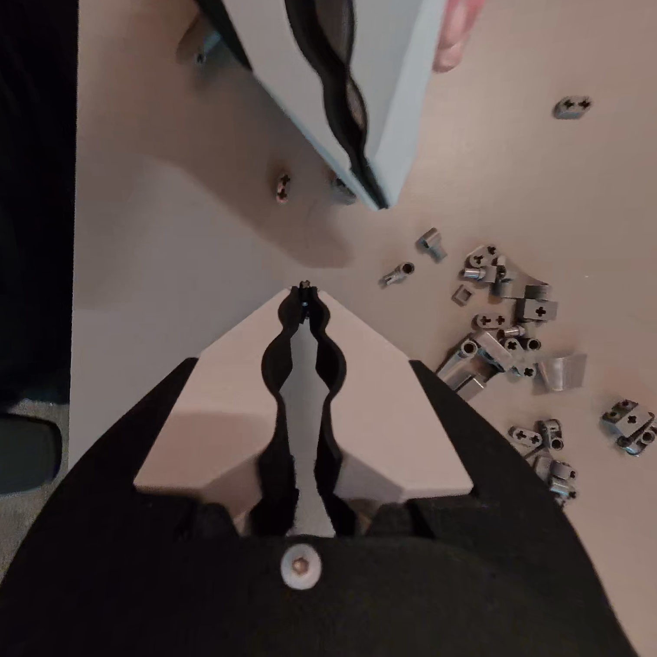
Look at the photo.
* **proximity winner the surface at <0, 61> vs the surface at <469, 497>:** the surface at <469, 497>
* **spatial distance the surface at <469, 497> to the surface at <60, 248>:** 31cm
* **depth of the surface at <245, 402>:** 8cm
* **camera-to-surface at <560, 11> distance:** 18cm
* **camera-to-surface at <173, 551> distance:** 5cm
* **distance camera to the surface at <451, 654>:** 4cm
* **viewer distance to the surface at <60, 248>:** 25cm
